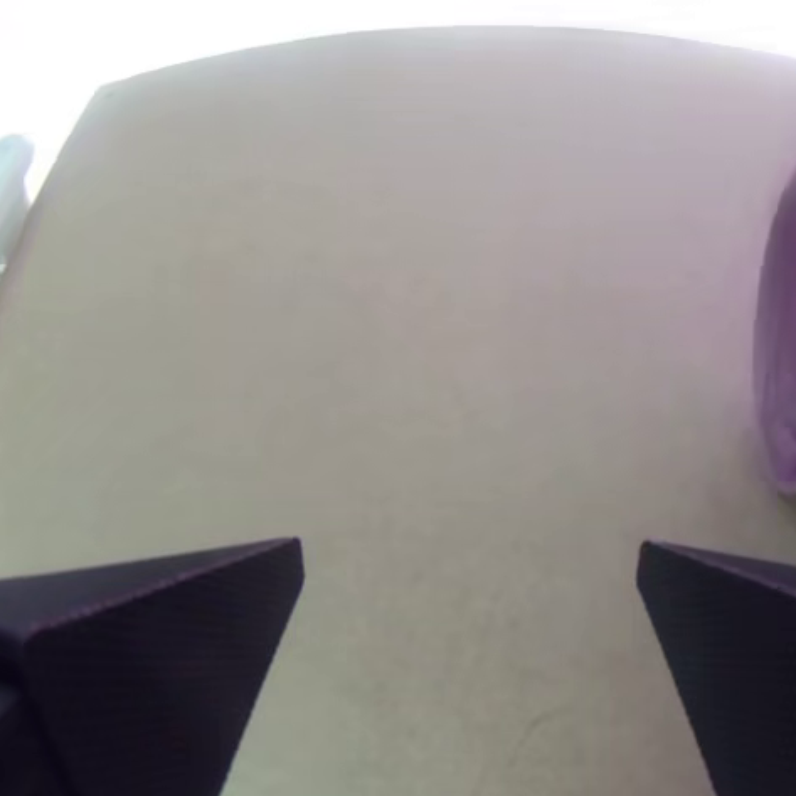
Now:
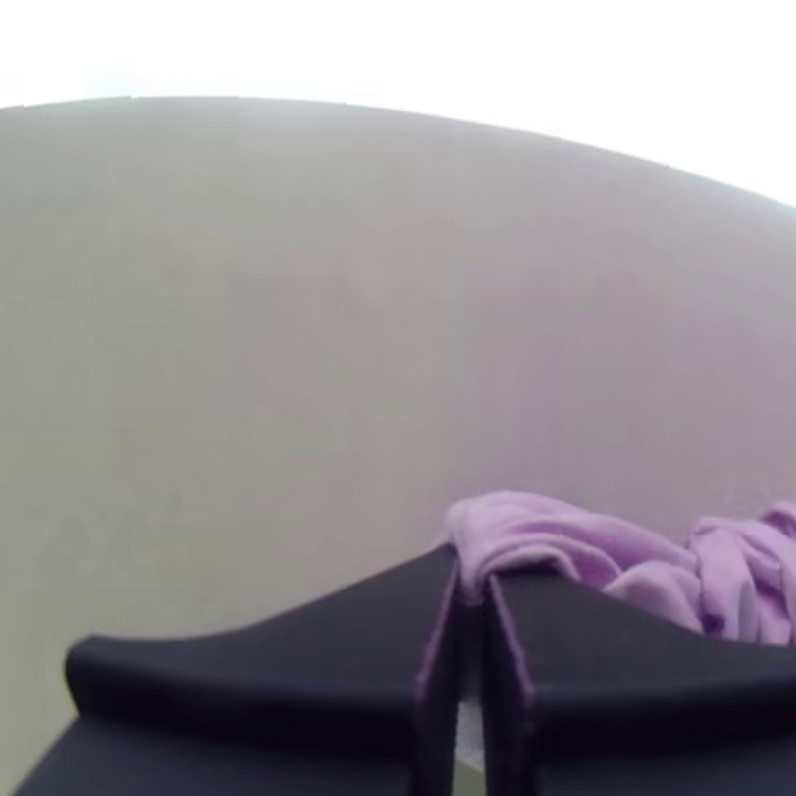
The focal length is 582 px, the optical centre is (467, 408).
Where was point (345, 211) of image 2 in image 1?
[509, 76]
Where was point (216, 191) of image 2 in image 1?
[419, 72]
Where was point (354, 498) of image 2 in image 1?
[524, 207]
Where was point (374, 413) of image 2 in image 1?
[537, 167]
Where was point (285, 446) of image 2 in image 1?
[477, 182]
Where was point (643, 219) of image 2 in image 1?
[736, 79]
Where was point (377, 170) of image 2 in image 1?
[529, 56]
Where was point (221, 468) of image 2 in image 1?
[434, 192]
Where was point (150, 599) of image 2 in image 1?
[380, 257]
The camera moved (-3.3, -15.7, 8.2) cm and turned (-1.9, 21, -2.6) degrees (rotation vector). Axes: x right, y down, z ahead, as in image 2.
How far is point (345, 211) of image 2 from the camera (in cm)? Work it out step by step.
Match in image 1: (509, 76)
Lens distortion: too large to triangulate
Depth by eye ~ 26.9 cm
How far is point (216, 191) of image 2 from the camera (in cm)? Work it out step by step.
Match in image 1: (419, 72)
Lens distortion: too large to triangulate
Depth by eye ~ 24.7 cm
